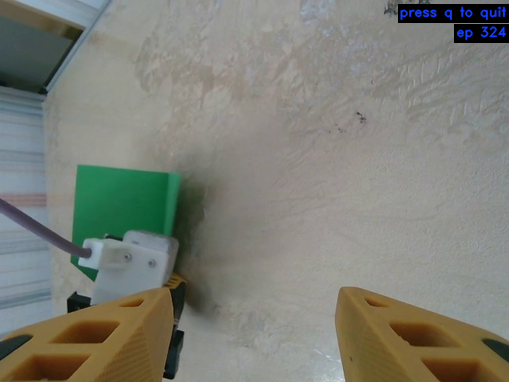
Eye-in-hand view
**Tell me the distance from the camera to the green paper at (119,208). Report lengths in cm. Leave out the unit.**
30.9

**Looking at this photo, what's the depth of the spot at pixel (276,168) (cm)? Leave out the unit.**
26.5

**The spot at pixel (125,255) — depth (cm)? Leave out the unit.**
24.7

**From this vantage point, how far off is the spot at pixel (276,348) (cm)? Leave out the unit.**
26.2

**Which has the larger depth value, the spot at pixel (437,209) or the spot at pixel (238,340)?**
spot at pixel (238,340)

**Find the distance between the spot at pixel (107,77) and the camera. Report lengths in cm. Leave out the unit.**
49.9

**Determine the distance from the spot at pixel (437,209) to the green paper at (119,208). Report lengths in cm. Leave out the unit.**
27.1

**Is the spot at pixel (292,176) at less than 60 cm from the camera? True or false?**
true

